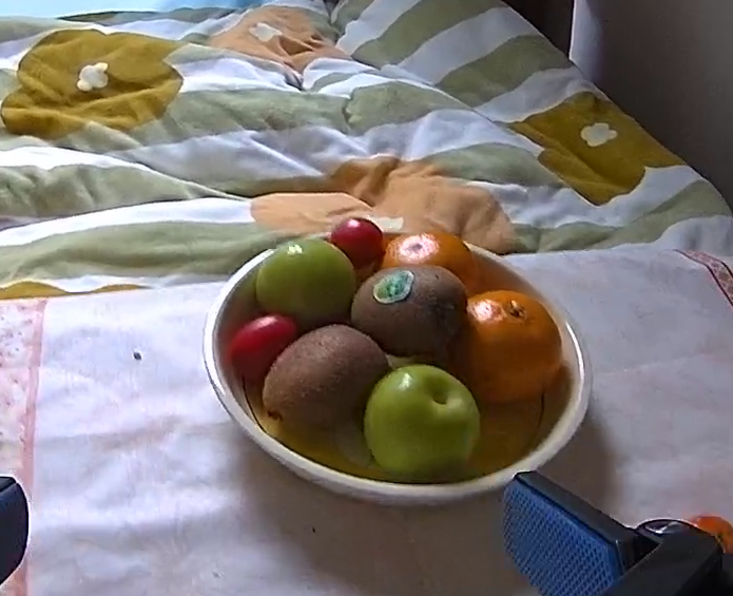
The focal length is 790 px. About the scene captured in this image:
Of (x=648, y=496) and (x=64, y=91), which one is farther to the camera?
(x=64, y=91)

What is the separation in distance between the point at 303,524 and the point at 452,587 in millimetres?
74

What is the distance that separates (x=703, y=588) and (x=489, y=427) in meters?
0.310

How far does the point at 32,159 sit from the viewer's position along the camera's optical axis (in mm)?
882

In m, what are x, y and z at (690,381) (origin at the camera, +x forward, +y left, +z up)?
(0.450, -0.199, -0.049)

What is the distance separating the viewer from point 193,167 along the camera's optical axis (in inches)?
35.63

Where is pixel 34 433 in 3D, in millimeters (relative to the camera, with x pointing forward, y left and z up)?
(371, 168, -69)

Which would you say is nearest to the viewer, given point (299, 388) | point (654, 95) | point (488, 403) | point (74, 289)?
point (299, 388)

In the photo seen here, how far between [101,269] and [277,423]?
0.445 m

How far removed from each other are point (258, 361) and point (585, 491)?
0.179m

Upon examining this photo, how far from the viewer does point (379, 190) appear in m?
0.919

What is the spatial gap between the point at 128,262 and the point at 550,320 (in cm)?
49.6

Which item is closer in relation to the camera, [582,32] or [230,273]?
[230,273]

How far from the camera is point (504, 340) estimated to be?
1.264 feet

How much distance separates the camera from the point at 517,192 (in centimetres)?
90.9

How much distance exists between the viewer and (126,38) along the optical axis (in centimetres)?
104.7

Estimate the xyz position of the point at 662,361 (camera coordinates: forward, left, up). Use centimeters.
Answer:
(46.2, -18.4, -3.8)

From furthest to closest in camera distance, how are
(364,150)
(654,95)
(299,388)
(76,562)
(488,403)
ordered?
(654,95), (364,150), (488,403), (299,388), (76,562)

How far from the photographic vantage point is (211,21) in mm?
1294

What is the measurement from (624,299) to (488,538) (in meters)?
0.221

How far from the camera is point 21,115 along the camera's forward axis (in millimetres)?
951

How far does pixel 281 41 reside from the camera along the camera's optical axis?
1.202 meters
